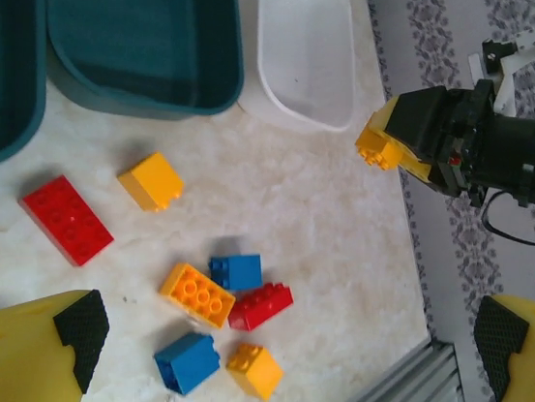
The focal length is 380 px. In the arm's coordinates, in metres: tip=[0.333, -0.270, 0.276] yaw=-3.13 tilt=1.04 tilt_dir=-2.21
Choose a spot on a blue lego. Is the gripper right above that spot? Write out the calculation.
Blue lego: pixel (188, 360)
Spot straight below the gripper: (24, 293)
Offset right in the image ≈ 0.117 m
Offset up in the image ≈ -0.051 m
Image right, in the arm's axes = (cos(yaw), sin(yaw)) = (cos(-3.13), sin(-3.13)) = (-1.000, -0.012)
Image up, in the arm's axes = (-sin(yaw), cos(yaw)) = (0.012, -1.000)
Move = offset right * image right + offset up * image up = 0.117 * (-1.000, -0.012) + (-0.051) * (0.012, -1.000) = (-0.118, 0.050) m
New position = tip + move = (0.333, -0.270) + (-0.118, 0.050) = (0.215, -0.220) m
Length of the move = sqrt((-0.118)^2 + 0.050^2) = 0.128 m
Lined up (within 0.02 m)? 0.128 >= 0.02, so no
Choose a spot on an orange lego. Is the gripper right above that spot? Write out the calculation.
Orange lego: pixel (188, 288)
Spot straight below the gripper: (24, 293)
Offset right in the image ≈ 0.121 m
Offset up in the image ≈ 0.006 m
Image right, in the arm's axes = (cos(yaw), sin(yaw)) = (cos(-3.13), sin(-3.13)) = (-1.000, -0.012)
Image up, in the arm's axes = (-sin(yaw), cos(yaw)) = (0.012, -1.000)
Move = offset right * image right + offset up * image up = 0.121 * (-1.000, -0.012) + 0.006 * (0.012, -1.000) = (-0.121, -0.007) m
New position = tip + move = (0.333, -0.270) + (-0.121, -0.007) = (0.212, -0.277) m
Length of the move = sqrt((-0.121)^2 + (-0.007)^2) = 0.121 m
Lined up (within 0.02 m)? 0.121 >= 0.02, so no
